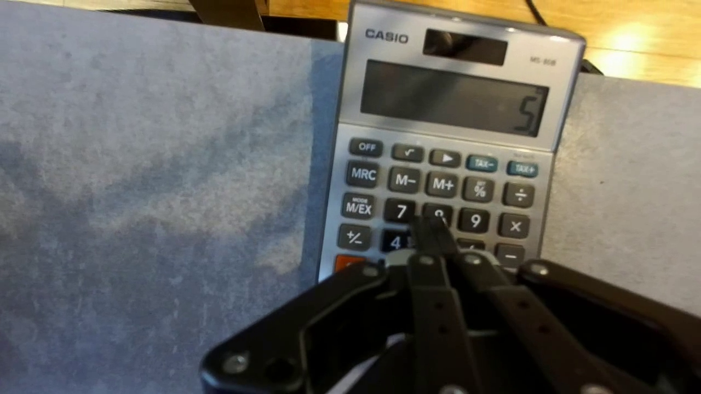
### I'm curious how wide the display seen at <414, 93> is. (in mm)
around 22 millimetres

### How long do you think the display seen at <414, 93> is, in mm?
around 81 millimetres

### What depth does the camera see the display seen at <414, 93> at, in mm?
around 176 millimetres

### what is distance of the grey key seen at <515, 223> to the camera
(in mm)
around 184 millimetres

